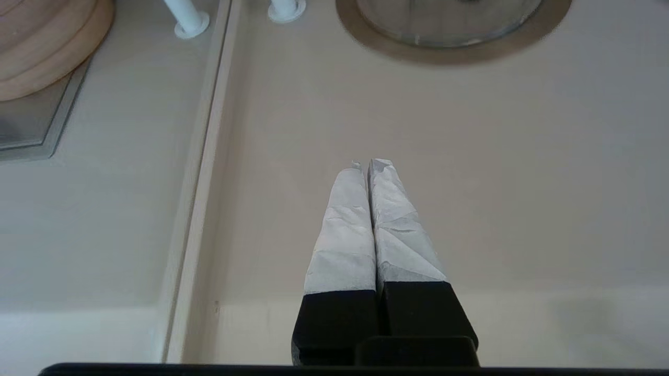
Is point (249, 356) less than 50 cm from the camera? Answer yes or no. yes
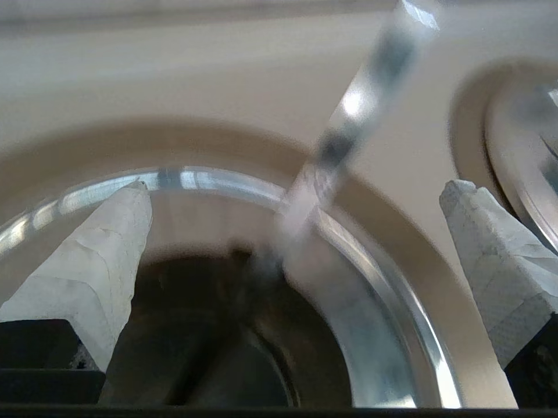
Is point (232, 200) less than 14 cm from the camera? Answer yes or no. no
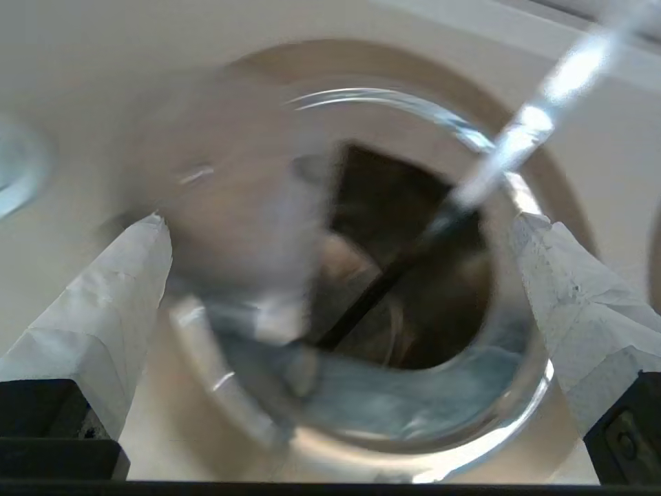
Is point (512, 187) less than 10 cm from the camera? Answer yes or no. no
